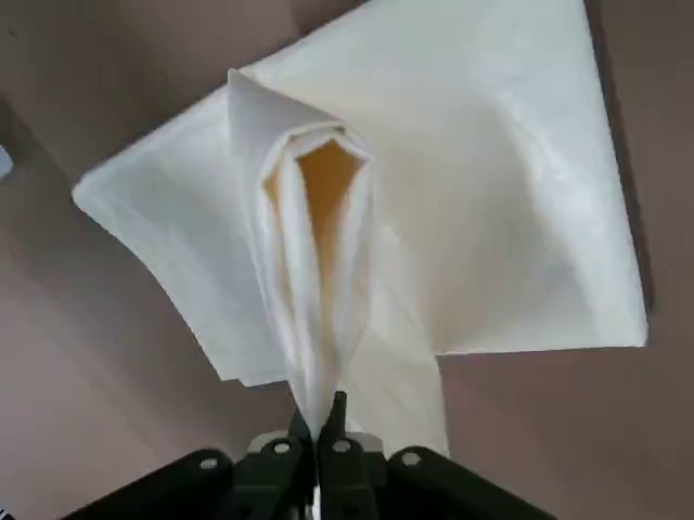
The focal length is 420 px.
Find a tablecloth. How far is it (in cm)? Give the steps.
Position in the image: (488, 217)
Edge pixels: (296, 43), (470, 354)
Apparent size = √((470 − 296)² + (354 − 43)²) = 356 px
Real size ≈ 24.7 cm
Depth = focal length × real size / apparent size = 420 × 24.7 / 356 = 29.1 cm
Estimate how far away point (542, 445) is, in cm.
36.1
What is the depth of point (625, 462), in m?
0.34
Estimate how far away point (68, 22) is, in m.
0.29
